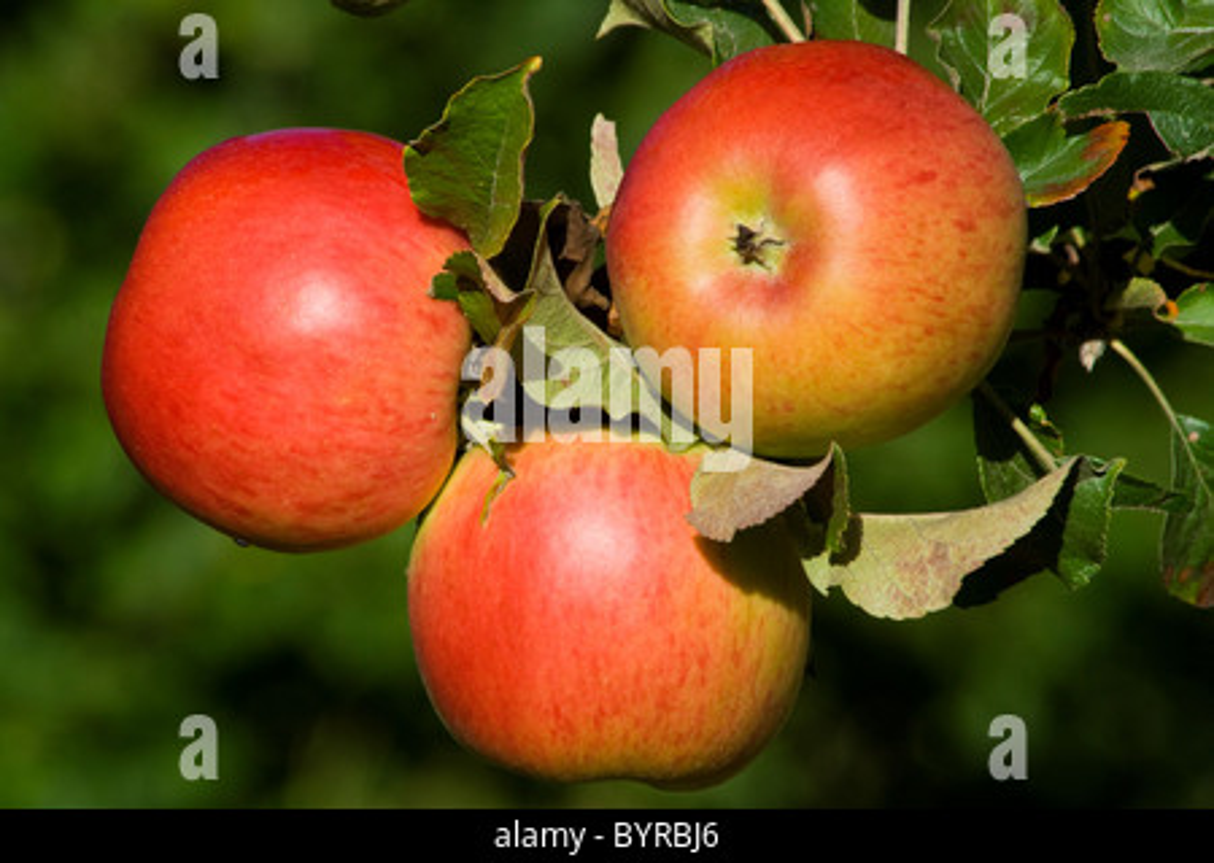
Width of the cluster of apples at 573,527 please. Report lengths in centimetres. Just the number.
16
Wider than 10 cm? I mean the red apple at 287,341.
No.
